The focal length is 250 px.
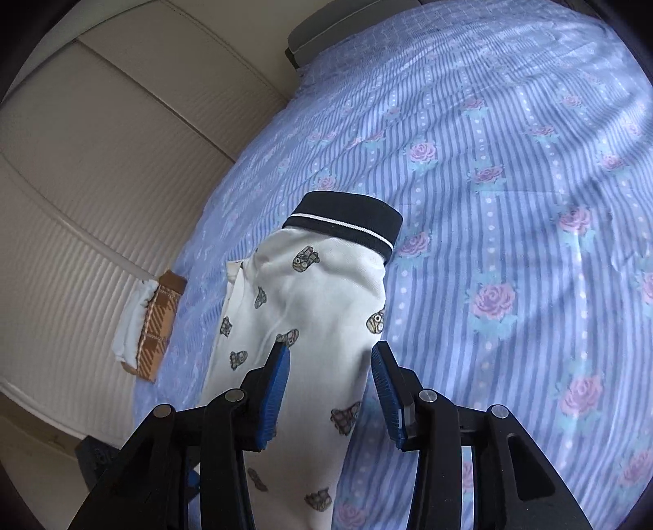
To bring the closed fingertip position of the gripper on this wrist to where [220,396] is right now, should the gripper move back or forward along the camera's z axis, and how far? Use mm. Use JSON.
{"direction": "back", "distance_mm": 54}

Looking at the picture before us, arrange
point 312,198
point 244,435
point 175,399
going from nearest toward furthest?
point 244,435
point 312,198
point 175,399

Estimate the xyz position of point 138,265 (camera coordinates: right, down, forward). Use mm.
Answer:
(-934, -74, 960)

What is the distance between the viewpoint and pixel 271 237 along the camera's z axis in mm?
183

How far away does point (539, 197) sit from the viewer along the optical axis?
0.102m

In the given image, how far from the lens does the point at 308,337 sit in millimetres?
145

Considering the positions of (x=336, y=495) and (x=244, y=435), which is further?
(x=336, y=495)

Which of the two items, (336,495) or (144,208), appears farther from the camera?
(144,208)

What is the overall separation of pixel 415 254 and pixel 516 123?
0.140 meters

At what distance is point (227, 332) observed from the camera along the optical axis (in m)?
0.215

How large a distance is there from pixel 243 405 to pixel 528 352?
119 mm

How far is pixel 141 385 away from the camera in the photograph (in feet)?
1.524

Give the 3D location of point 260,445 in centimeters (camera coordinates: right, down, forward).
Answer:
(-2.2, 5.1, 6.4)

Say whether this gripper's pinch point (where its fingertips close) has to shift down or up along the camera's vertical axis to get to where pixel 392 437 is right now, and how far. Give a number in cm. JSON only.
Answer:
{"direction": "down", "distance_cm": 1.8}

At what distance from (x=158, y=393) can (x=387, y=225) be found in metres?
0.463

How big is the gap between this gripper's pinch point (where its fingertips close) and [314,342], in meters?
0.015

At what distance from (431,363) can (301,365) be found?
72 mm

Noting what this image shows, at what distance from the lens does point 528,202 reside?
0.349 ft

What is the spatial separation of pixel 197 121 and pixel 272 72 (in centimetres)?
86.6

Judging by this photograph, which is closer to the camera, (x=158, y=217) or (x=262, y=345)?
(x=262, y=345)

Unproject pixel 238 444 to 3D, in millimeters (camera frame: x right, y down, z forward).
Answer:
(-28, 49, 61)

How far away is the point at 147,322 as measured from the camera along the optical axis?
40.2cm

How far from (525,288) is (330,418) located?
120 millimetres

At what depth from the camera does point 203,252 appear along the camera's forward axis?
1.491 ft

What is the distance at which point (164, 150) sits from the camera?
1054 millimetres

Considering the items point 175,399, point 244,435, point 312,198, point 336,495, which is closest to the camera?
point 244,435

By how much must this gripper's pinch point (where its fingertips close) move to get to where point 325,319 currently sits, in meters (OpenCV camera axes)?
(-0.004, -0.014, 0.016)
